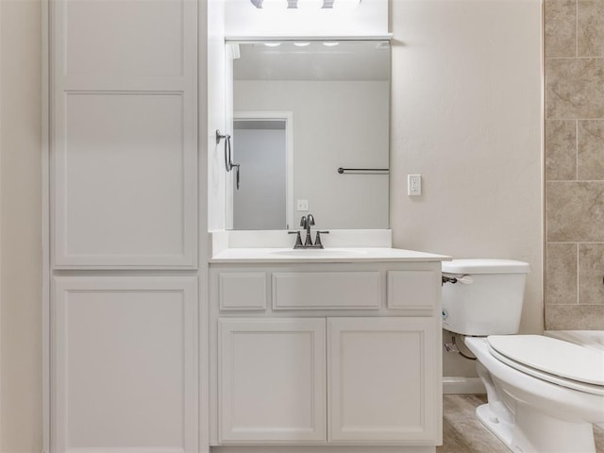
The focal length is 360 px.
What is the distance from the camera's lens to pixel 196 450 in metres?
1.30

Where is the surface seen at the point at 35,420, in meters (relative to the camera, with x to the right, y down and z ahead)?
(-0.92, 0.67, 1.24)

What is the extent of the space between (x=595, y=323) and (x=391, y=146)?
4.56ft

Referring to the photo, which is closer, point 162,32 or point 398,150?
point 162,32

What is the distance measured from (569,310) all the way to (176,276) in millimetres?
1943

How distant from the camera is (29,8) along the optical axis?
1225 mm

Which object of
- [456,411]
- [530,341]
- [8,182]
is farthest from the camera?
[456,411]

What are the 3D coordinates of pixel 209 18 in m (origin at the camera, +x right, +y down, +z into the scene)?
(-0.35, -0.79, 1.36)

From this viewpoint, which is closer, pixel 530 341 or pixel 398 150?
pixel 530 341

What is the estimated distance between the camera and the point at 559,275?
1.86m

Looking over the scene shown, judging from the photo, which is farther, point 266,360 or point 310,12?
point 310,12

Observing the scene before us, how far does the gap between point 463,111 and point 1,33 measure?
1.94 metres

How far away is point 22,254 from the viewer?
120 cm

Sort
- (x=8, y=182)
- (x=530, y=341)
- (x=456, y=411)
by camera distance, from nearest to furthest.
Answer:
(x=8, y=182), (x=530, y=341), (x=456, y=411)

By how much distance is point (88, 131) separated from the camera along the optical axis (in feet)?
4.24

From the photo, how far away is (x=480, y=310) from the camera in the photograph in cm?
163

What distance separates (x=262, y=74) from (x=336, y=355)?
4.67ft

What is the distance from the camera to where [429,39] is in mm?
1881

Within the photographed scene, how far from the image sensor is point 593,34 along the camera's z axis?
6.03 feet

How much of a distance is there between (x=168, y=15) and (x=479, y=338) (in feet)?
6.07

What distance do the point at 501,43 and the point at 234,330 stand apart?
6.38ft

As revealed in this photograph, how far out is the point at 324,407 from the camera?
1305mm

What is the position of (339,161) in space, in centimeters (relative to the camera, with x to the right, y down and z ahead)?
(20, -34, 189)
